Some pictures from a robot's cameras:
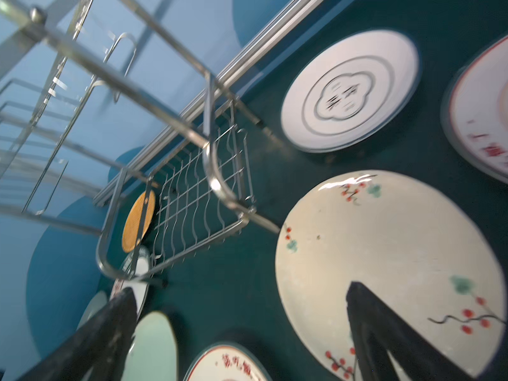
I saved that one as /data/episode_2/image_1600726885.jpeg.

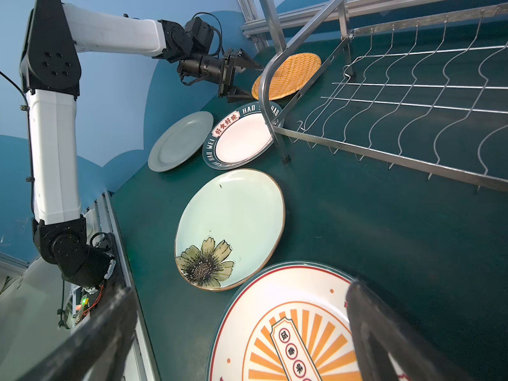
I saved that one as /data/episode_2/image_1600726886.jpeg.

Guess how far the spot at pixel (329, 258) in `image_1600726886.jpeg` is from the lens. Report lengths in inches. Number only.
10.9

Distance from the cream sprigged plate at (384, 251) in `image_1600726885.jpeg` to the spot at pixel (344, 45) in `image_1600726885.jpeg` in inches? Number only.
12.0

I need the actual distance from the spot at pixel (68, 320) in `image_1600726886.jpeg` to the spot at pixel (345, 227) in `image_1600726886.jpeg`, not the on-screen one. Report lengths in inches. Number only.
20.2

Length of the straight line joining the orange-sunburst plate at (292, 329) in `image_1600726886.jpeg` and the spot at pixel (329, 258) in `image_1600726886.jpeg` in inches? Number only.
3.4

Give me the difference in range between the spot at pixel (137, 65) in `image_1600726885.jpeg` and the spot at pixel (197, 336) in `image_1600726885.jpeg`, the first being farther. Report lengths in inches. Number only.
3.9

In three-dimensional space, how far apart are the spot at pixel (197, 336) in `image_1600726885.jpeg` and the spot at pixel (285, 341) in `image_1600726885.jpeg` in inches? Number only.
6.6

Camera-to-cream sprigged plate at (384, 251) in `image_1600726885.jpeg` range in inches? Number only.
9.2

